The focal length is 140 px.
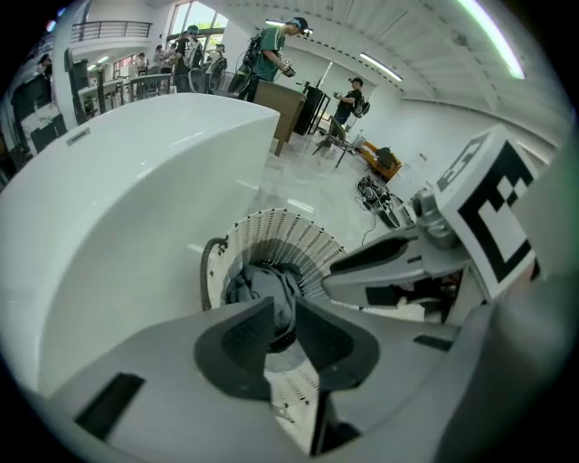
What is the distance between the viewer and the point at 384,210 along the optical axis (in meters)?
1.467

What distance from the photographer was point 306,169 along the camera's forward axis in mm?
1552

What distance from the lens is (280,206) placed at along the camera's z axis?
1014 millimetres

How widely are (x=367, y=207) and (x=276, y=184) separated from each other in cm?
116.4

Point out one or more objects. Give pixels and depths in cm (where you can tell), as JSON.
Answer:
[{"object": "brown wooden counter", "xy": [285, 113], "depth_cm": 113.5}, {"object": "round white slatted plastic basket", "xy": [289, 236], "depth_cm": 46.2}, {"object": "glossy white oval bathtub", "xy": [118, 200]}, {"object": "dark curved handle", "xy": [204, 269]}]

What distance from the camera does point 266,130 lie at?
51.8 cm

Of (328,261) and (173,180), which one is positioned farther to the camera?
(328,261)

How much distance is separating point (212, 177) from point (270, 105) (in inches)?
55.07

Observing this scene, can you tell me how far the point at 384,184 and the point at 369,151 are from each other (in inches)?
51.11

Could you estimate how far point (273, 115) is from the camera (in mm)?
507

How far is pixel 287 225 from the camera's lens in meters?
0.433

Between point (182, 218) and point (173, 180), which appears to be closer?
point (173, 180)

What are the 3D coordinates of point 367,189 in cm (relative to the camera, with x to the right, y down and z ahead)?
(103.9, -53.7, 156.9)

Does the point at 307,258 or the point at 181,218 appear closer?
the point at 181,218

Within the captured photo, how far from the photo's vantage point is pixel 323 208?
47.12 inches

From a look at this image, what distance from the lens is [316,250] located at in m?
0.443

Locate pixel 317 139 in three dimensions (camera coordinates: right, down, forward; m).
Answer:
(0.734, -2.175, 2.848)

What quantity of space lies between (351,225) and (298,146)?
159.1 cm
